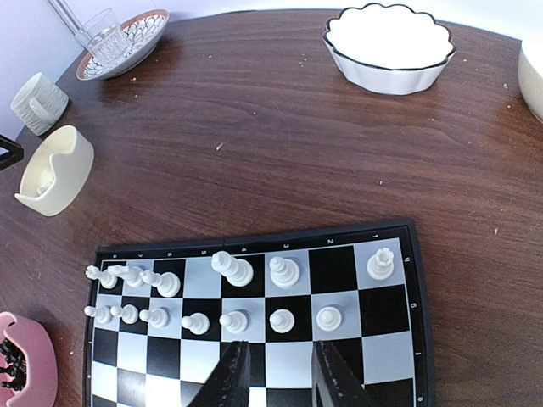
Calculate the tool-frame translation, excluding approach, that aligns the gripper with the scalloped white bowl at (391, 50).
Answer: 5.2 inches right, then 5.3 inches up
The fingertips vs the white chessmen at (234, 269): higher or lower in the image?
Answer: lower
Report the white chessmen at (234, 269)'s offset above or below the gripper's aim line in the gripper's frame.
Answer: 0.9 inches down
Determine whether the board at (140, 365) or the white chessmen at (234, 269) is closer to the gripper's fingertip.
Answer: the white chessmen
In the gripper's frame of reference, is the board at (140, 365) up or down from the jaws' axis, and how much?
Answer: 4.1 inches down
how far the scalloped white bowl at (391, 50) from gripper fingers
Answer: 12.9 inches
